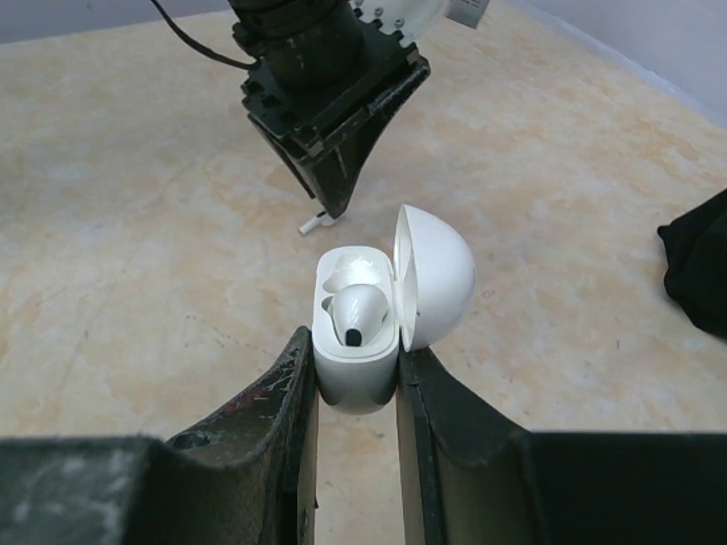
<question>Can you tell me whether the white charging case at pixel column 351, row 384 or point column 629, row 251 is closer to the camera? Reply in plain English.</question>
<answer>Comparing the white charging case at pixel column 351, row 384 and point column 629, row 251, the smaller distance from the camera belongs to the white charging case at pixel column 351, row 384.</answer>
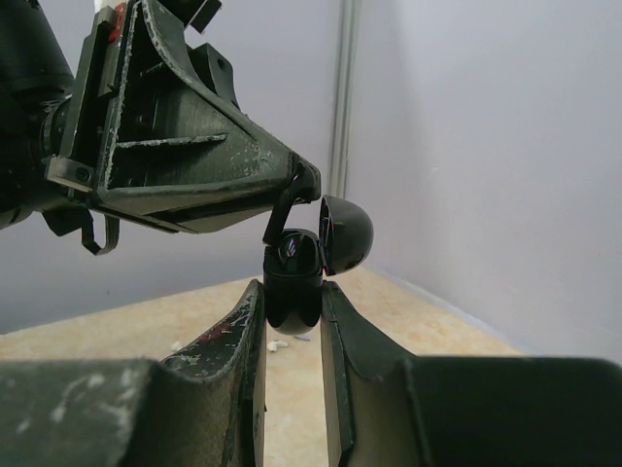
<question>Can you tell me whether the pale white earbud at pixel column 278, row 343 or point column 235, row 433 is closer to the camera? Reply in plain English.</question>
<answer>Comparing the pale white earbud at pixel column 278, row 343 and point column 235, row 433, the smaller distance from the camera belongs to point column 235, row 433.</answer>
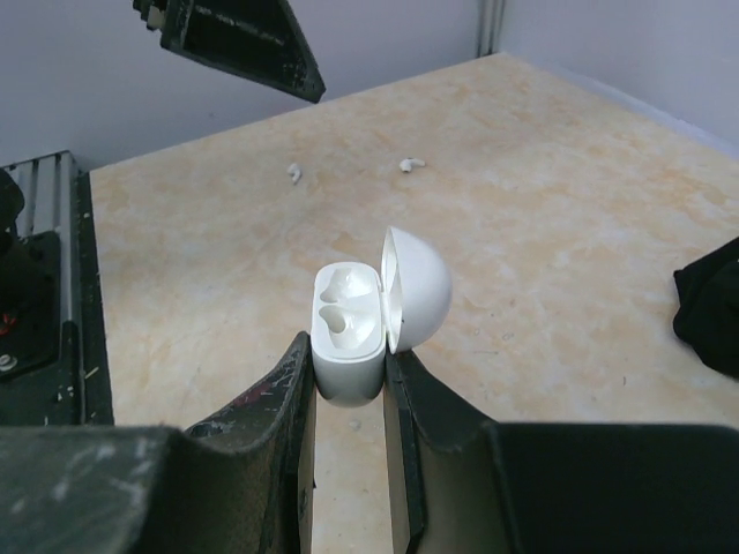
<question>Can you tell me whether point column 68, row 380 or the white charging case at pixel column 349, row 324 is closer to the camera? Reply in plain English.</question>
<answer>Comparing point column 68, row 380 and the white charging case at pixel column 349, row 324, the smaller distance from the camera belongs to the white charging case at pixel column 349, row 324.</answer>
